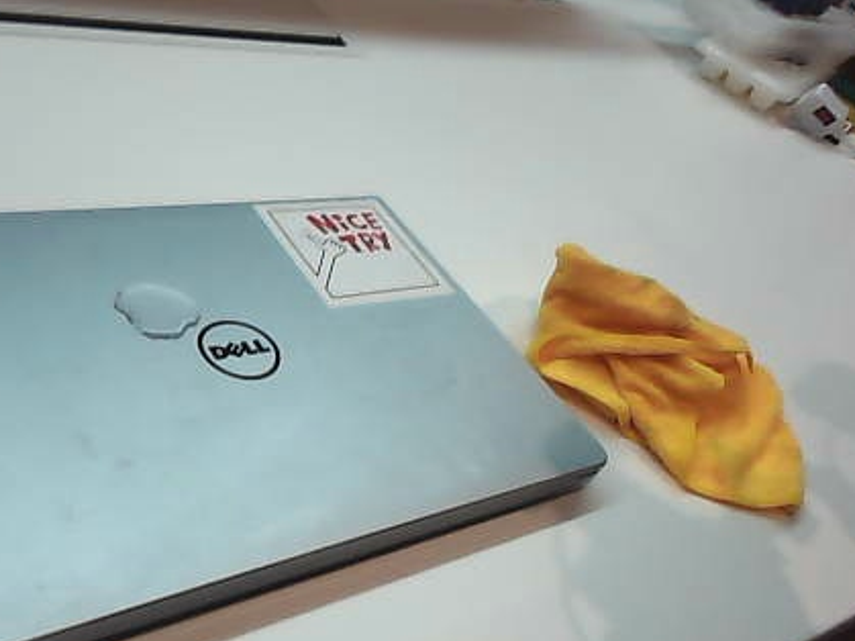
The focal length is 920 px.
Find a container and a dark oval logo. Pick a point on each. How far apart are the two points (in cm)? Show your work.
Container: pixel (786, 29), depth ≈ 97.1 cm
Dark oval logo: pixel (239, 348), depth ≈ 43.8 cm
Gap across the image ≈ 64.4 cm
Depth gap = 97.1 - 43.8 = 53.3 cm
Straight-line distance = sqrt(gap across the image^2 + depth gap^2) = sqrt(64.4^2 + 53.3^2) = 83.6 cm
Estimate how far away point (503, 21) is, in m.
0.95
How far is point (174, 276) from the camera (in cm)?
46.0
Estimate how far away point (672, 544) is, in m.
0.47
